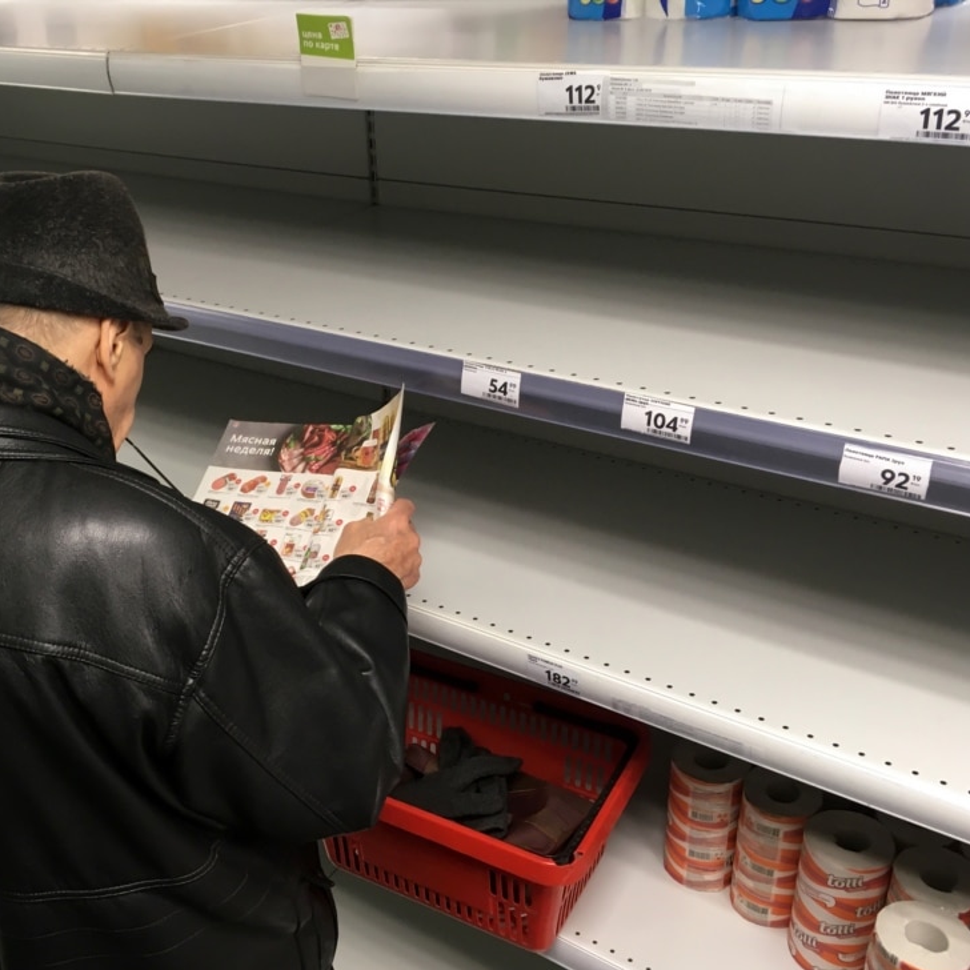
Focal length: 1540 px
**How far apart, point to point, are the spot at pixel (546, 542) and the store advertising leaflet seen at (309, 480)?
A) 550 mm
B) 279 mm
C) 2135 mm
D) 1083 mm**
B

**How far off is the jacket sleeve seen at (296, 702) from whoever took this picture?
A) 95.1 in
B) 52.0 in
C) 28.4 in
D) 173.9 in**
B

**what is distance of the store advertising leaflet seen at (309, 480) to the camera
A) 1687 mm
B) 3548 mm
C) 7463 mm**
A

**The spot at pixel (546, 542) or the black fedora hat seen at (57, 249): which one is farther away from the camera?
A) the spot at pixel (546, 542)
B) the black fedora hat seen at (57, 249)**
A

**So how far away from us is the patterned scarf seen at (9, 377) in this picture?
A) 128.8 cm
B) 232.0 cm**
A

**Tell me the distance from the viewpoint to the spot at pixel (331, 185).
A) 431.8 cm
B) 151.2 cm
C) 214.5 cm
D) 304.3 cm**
C

